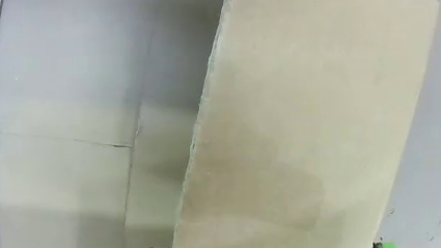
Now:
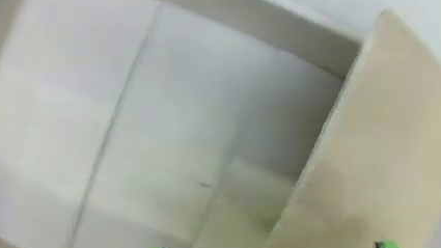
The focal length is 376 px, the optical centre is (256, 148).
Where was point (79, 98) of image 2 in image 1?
out of view
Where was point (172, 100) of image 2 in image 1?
[54, 55]
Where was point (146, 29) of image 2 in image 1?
out of view
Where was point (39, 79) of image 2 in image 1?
out of view
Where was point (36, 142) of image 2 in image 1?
out of view
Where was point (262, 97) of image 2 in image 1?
[160, 22]
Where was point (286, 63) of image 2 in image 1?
out of view
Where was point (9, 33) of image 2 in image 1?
out of view
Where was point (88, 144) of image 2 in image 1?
out of view
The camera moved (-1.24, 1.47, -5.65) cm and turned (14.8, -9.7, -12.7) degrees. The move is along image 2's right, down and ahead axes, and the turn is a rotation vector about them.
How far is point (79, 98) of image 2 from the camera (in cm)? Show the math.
In image 1: out of view, so can't triangulate
Depth by eye ≈ 27.8 cm
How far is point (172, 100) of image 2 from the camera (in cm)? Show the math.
In image 1: (54, 55)
Lens distortion: too large to triangulate
Depth by eye ≈ 28.8 cm
